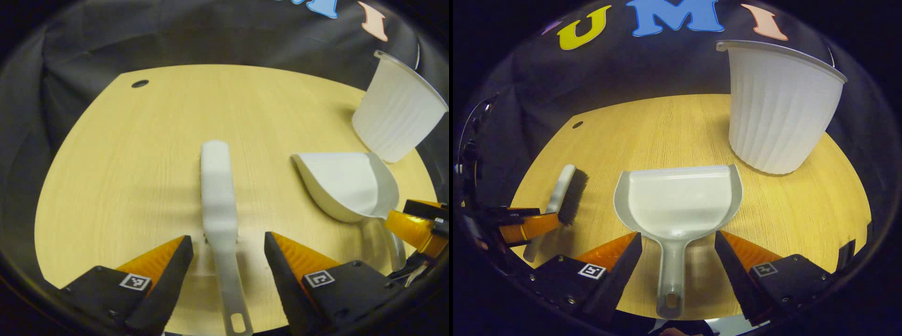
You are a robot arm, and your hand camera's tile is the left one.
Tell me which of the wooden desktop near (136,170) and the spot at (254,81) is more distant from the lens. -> the spot at (254,81)
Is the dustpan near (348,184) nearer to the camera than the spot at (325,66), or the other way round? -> the dustpan near (348,184)
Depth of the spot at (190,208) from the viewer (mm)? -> 214mm
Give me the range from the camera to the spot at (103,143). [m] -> 0.270m
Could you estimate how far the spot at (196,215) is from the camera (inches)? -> 8.2in
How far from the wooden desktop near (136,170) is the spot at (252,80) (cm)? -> 41.1cm
